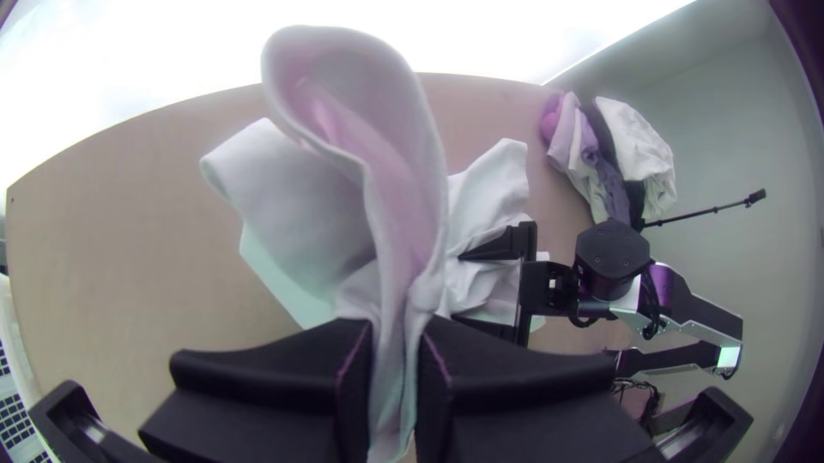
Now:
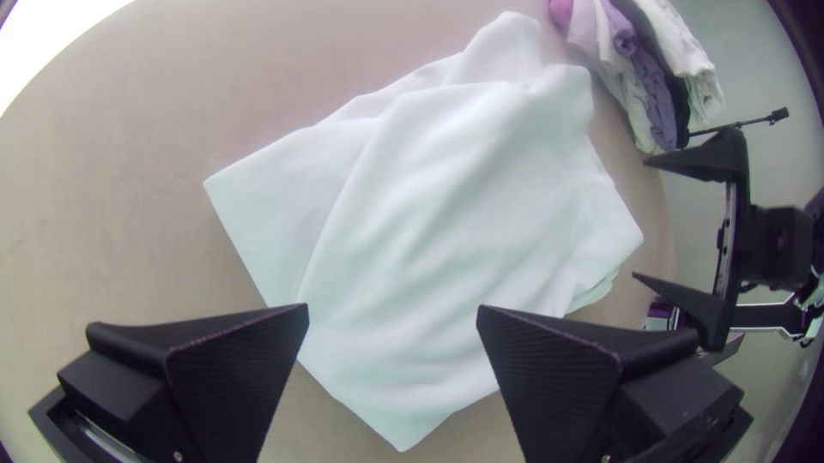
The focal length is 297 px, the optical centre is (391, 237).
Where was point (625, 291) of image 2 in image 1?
[567, 336]
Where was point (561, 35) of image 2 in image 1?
[545, 148]
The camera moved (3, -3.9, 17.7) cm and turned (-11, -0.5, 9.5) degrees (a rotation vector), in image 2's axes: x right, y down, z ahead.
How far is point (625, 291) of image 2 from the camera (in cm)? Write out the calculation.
In image 1: (567, 336)
Lens distortion: too large to triangulate
Depth ≈ 32.2 cm
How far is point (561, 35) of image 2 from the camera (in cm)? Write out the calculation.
In image 1: (545, 148)
Lens distortion: too large to triangulate
Depth ≈ 30.8 cm
